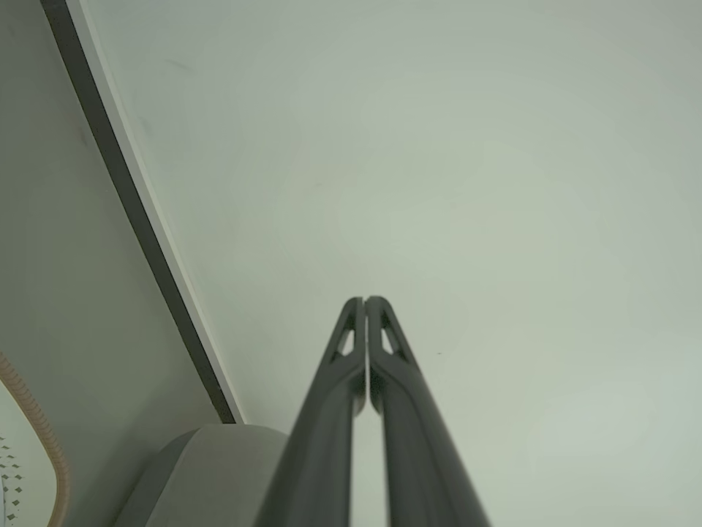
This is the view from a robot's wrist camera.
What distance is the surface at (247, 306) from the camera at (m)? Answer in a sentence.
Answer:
Looking through the camera, the surface at (247, 306) is about 0.790 metres away.
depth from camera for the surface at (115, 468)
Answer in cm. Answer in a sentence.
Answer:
From where the picture was taken, the surface at (115, 468) is about 61.8 centimetres away.
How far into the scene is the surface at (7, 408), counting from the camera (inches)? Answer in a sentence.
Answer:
The depth of the surface at (7, 408) is 13.1 inches.
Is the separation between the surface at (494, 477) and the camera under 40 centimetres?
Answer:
No
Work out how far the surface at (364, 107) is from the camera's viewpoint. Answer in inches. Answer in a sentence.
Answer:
The surface at (364, 107) sits 22.7 inches from the camera.
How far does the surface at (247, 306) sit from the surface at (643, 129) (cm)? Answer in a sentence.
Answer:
Measured in 3D, the distance from the surface at (643, 129) to the surface at (247, 306) is 80.0 centimetres.
